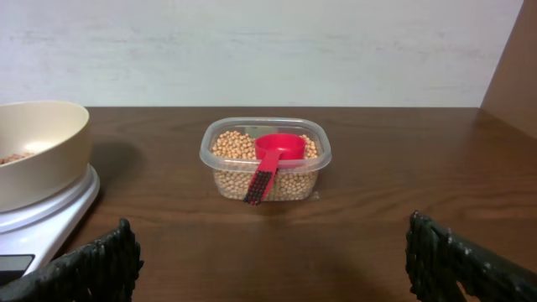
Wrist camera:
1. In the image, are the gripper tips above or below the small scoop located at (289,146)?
Below.
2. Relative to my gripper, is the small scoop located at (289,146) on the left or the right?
Right.
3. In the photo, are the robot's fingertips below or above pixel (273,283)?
Above.
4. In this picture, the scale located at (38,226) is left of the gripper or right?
Left.
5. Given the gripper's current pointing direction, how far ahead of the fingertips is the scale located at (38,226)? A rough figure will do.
15 cm.
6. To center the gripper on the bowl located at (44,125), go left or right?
Left.
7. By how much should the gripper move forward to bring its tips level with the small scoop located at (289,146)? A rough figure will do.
26 cm.
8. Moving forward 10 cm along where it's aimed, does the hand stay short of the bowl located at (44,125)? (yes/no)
Yes.
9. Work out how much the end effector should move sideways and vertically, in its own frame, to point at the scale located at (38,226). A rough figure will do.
Left by 23 cm, then down by 11 cm.
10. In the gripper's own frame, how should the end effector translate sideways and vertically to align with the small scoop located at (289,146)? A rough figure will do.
Right by 3 cm, then down by 8 cm.
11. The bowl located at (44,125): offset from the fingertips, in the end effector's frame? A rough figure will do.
Left by 30 cm, then down by 5 cm, then forward by 26 cm.
